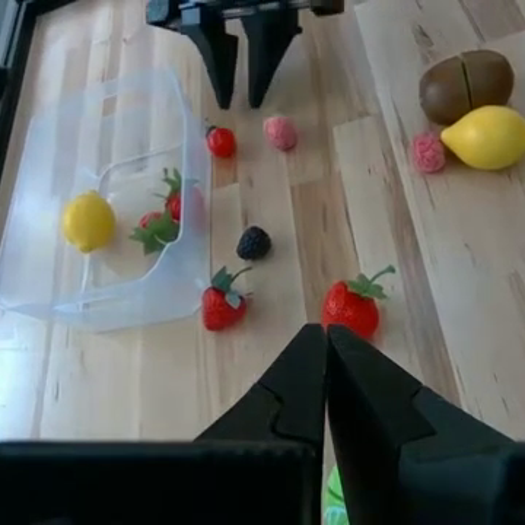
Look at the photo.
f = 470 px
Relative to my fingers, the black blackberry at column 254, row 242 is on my left.
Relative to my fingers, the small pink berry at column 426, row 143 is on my right.
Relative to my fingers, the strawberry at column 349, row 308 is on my right.
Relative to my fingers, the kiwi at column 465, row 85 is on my right.
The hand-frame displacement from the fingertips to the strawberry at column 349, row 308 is 26 mm right, 69 mm down and 171 mm forward.
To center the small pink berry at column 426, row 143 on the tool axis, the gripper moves 88 mm right and 23 mm up.
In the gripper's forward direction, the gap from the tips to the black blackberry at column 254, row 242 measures 238 mm.
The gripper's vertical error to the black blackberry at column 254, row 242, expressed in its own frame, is 47 mm down.
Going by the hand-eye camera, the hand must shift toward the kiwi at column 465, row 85 up.
